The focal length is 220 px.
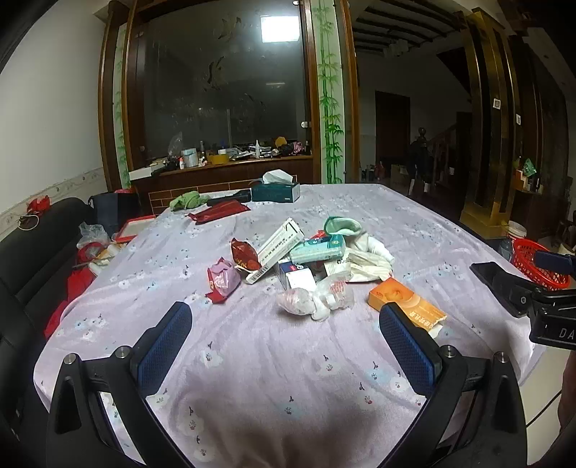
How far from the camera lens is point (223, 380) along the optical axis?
0.596ft

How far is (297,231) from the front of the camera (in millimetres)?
321

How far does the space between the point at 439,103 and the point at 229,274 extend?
5.927 meters

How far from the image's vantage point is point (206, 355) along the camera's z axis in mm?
211

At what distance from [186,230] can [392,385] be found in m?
0.552

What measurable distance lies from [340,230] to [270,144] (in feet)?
3.609

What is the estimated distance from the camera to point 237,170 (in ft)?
3.949

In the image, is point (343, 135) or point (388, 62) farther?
point (388, 62)

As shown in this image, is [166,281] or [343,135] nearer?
[166,281]

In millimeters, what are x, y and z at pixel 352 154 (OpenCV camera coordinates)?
(420, -540, 1284)

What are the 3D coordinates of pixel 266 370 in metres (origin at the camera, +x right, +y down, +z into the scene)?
(-0.020, 0.132, 0.195)

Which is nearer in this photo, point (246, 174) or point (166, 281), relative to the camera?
point (166, 281)

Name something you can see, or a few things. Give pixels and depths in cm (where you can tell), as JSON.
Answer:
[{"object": "red-brown wrapper", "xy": [244, 253], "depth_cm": 31.5}, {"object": "black sofa", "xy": [28, 252]}, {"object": "flat orange box", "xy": [405, 300], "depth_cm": 24.1}, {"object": "teal pack", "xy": [316, 250], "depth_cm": 30.1}, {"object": "crumpled clear bag", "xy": [313, 297]}, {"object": "pink wrapper", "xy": [221, 279], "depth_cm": 29.5}]

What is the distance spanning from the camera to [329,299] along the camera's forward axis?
0.248m

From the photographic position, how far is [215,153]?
125.9 centimetres

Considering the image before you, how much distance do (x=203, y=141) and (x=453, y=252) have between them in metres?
1.422

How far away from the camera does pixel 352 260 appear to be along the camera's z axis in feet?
1.023

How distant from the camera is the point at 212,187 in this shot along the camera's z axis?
123.7cm
